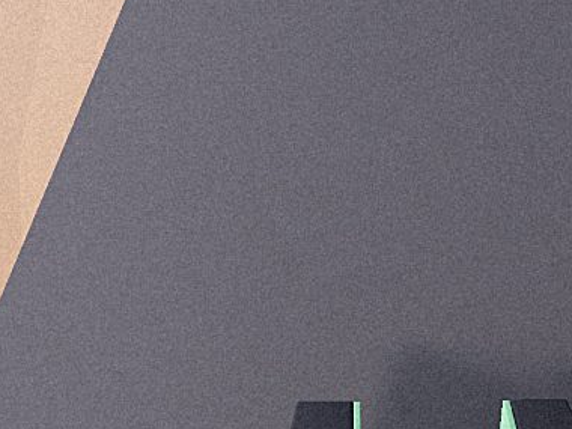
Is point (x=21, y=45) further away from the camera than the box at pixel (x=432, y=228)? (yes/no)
yes

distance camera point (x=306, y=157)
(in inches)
5.4 inches

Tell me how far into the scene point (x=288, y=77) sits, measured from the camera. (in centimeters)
13.7 centimeters

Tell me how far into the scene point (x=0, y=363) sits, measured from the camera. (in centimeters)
16.9 centimeters

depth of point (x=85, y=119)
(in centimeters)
15.4 centimeters

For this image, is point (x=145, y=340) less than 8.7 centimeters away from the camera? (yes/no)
no

